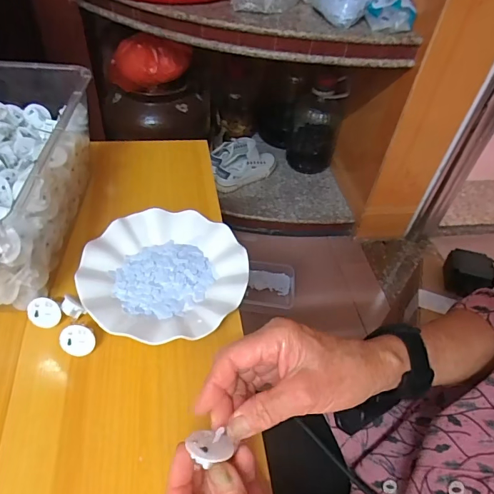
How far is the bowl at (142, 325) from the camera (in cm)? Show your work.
Edges: (74, 276), (248, 276)
Physical size: about 19.8 cm
Apparent size = 248 - 74 = 174 px
Focal length: about 400 px
Distance = focal length * physical size / apparent size = 400 * 19.8 / 174 = 45.5 cm
